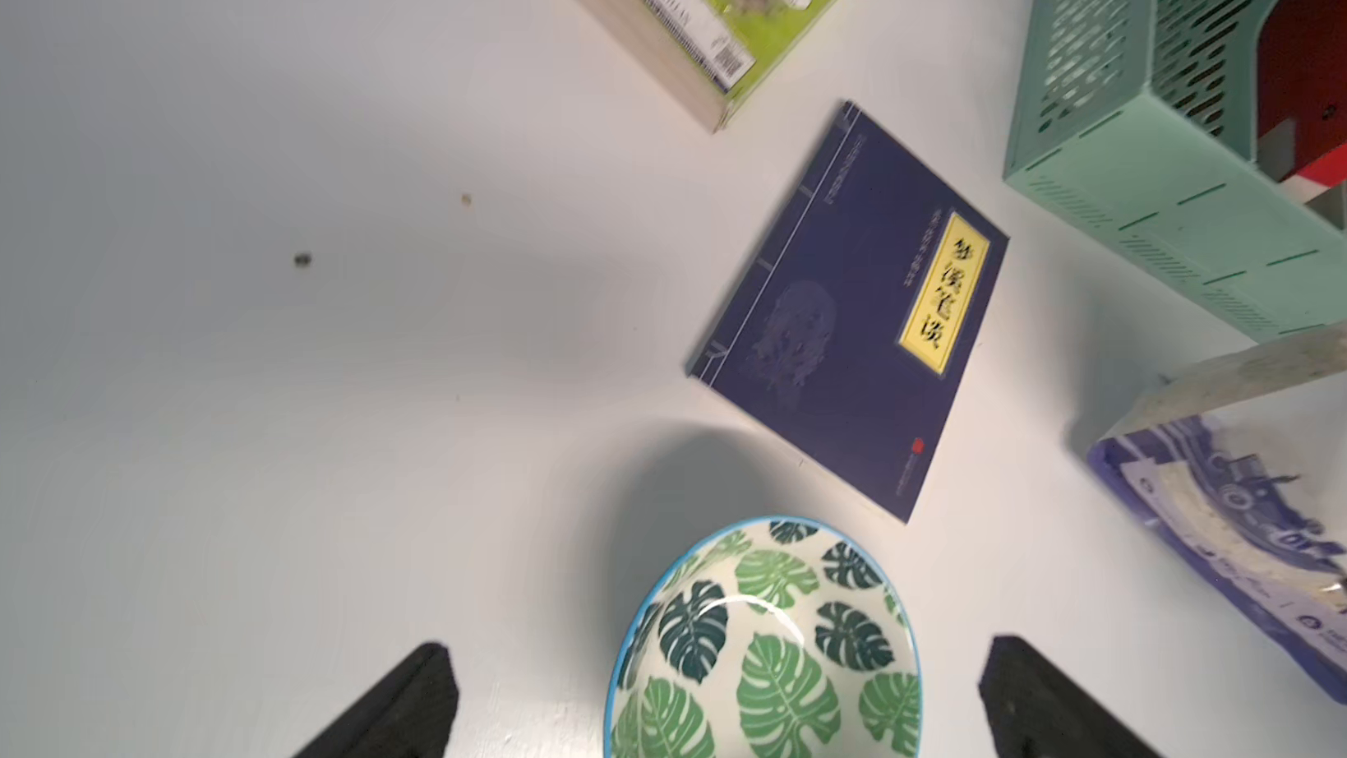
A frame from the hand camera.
**Set the gripper width for the dark blue book @ (838, 345): how wide is it? I need it in mm. Tell me briefly.**
The dark blue book @ (838, 345): about 133 mm.

